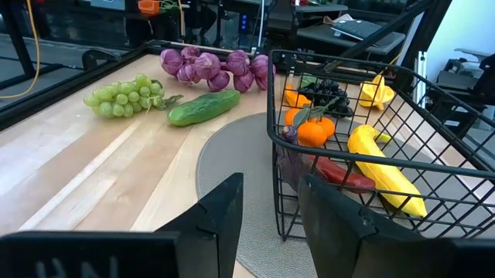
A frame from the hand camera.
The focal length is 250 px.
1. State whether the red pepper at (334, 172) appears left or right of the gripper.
right
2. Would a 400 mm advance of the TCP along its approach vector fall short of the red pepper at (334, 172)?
no
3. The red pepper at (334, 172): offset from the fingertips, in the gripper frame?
right: 94 mm / down: 88 mm / forward: 181 mm
